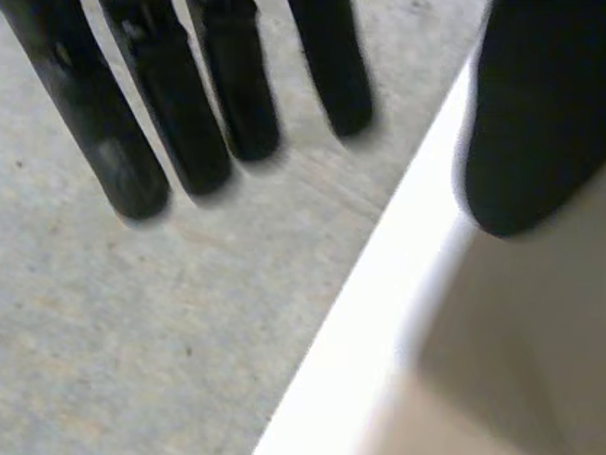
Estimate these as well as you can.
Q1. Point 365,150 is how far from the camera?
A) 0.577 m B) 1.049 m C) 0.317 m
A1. A

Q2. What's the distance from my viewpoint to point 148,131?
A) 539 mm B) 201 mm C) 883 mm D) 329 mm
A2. A

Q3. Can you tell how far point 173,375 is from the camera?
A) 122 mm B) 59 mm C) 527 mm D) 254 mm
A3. C

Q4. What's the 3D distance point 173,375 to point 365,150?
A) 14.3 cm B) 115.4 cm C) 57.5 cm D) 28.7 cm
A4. D

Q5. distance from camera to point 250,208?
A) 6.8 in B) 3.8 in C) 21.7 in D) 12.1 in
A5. C

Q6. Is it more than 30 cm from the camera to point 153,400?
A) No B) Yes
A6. B

